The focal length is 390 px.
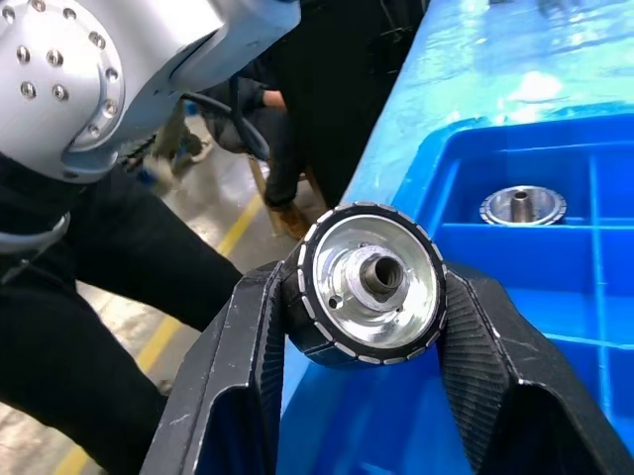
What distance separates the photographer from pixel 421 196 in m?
0.151

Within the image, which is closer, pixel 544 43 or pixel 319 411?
pixel 319 411

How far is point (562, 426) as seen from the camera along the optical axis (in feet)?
0.183

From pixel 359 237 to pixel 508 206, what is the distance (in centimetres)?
10.4

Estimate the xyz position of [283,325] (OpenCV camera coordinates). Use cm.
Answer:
(-0.6, 1.9, 8.7)

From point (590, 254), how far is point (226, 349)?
12.8 cm

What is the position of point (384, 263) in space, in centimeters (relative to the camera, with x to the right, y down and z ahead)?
(1.6, 0.5, 8.3)

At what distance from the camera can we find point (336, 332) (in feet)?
0.254

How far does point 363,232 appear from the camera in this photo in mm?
92

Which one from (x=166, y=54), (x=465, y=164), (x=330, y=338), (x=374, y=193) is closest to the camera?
(x=330, y=338)

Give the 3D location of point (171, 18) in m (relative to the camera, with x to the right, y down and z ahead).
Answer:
(-0.046, -0.073, 0.125)

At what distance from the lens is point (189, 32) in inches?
4.97

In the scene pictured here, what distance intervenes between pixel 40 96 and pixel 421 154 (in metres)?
0.151

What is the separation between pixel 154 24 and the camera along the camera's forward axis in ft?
0.414

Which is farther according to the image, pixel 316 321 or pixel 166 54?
pixel 166 54

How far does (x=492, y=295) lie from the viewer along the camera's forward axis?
0.246ft

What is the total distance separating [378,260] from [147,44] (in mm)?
110

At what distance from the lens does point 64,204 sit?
7.44 inches

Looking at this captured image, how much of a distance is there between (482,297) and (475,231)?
0.080 meters

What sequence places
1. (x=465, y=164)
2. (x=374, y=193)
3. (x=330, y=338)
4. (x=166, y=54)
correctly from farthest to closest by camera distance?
(x=374, y=193) > (x=465, y=164) > (x=166, y=54) > (x=330, y=338)

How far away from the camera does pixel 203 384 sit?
0.061m

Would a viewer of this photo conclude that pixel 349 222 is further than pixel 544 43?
No

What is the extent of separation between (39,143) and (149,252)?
1.444 ft
